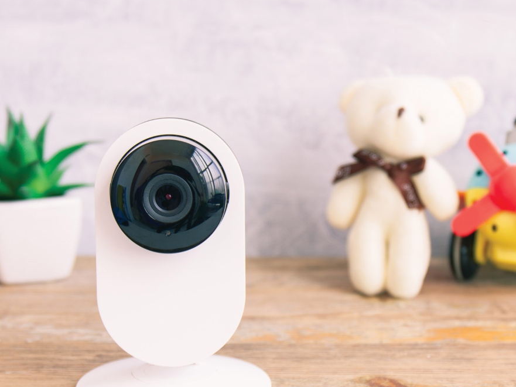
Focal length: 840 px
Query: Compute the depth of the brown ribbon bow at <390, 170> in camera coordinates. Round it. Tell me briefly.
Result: The brown ribbon bow at <390, 170> sits about 47cm away.
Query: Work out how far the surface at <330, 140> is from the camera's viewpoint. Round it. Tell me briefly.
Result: It's 55cm away.
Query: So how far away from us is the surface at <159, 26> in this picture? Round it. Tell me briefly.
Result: 53cm from the camera.
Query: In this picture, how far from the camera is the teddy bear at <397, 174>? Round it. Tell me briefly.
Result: The camera is 47cm from the teddy bear at <397, 174>.
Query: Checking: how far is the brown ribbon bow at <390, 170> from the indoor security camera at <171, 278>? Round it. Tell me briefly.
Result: It comes to 18cm.
